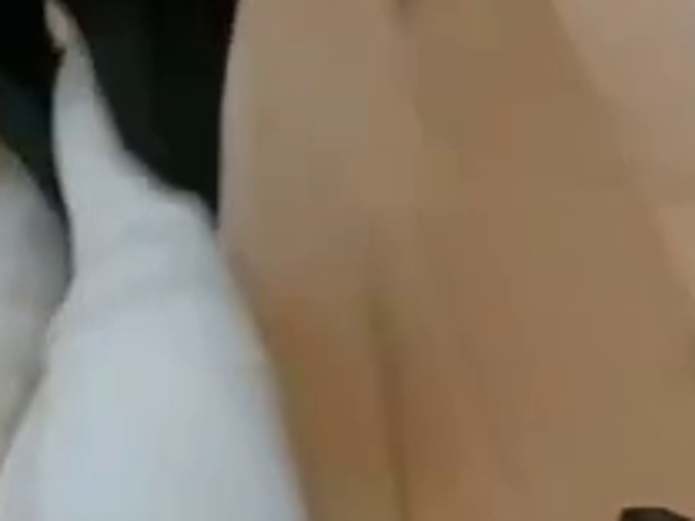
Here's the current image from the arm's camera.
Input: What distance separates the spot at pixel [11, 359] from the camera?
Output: Approximately 24.4 centimetres.
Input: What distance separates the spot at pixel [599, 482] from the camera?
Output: Approximately 21.6 centimetres.
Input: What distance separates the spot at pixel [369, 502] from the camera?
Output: Approximately 21.3 centimetres.
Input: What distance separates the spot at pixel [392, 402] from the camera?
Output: Approximately 23.4 centimetres.
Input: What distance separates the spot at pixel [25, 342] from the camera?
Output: Approximately 24.9 centimetres.
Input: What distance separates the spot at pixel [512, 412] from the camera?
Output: Approximately 23.1 centimetres.
